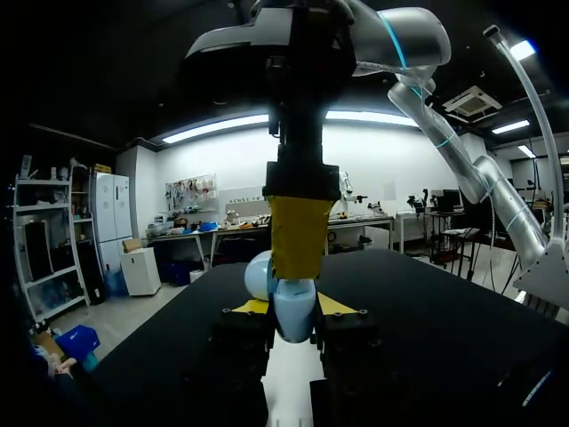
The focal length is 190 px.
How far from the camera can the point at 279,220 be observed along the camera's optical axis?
73 millimetres

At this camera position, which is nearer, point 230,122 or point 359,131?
point 230,122

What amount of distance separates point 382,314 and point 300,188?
0.985 ft

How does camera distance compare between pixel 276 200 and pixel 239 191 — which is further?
pixel 239 191

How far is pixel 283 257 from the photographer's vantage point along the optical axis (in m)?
0.079

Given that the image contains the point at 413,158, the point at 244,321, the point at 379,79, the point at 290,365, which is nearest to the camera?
the point at 244,321

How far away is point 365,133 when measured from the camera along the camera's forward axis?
3.080 meters

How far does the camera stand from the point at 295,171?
7.0 centimetres

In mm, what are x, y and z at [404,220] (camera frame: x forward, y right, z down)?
(3154, 2035, -75)

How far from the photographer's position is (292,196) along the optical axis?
70 millimetres

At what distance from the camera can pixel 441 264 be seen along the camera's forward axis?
2.152 m

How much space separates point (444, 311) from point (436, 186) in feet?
13.204

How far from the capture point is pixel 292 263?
80 mm

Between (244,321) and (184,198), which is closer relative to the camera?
(244,321)

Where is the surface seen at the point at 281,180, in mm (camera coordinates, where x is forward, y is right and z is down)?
(69, -6, -17)

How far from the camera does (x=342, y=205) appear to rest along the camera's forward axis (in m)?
2.864

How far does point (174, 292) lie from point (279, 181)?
9.012 feet

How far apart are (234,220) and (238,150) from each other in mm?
1244

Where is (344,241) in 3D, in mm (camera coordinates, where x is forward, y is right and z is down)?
(3134, 799, 298)

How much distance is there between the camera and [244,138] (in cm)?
305.7

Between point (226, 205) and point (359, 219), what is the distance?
2.160m

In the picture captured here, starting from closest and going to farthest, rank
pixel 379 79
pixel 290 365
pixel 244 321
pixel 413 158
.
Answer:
pixel 244 321
pixel 290 365
pixel 379 79
pixel 413 158

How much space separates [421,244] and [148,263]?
15.489 feet
